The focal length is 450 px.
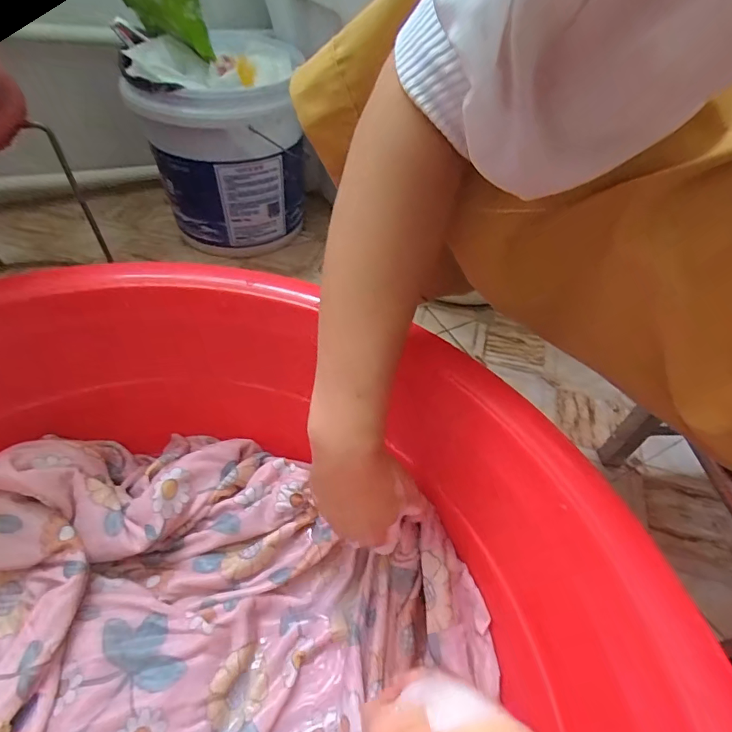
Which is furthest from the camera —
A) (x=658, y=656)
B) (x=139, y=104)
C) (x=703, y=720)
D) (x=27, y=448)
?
(x=139, y=104)

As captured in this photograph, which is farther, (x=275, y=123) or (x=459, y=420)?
(x=275, y=123)

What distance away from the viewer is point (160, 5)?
0.535 meters

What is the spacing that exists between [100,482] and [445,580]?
316mm

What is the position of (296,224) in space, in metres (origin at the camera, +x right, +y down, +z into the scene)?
(-0.122, -0.245, 0.774)

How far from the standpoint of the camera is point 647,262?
0.983 feet

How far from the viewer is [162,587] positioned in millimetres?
389

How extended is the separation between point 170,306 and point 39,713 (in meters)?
0.321

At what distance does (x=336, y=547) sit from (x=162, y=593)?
155mm

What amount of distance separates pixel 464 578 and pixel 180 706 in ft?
0.797

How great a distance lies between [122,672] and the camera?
0.352 m

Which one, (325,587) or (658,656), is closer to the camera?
(658,656)

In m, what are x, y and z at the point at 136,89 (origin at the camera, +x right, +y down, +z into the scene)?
(-0.286, -0.344, 0.554)

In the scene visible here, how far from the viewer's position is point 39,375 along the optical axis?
39.7cm

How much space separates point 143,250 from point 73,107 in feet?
0.734

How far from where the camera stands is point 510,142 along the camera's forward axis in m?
0.222

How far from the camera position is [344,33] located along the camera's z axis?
1.043 ft

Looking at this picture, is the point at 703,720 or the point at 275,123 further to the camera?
the point at 275,123

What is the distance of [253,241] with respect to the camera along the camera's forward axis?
0.736m

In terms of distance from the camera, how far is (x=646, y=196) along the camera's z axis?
0.277 m

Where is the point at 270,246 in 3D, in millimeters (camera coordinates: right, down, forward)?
(-164, -204, 759)

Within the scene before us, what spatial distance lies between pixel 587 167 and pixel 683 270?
11.5 cm

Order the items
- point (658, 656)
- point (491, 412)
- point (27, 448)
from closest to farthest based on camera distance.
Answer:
point (658, 656), point (491, 412), point (27, 448)
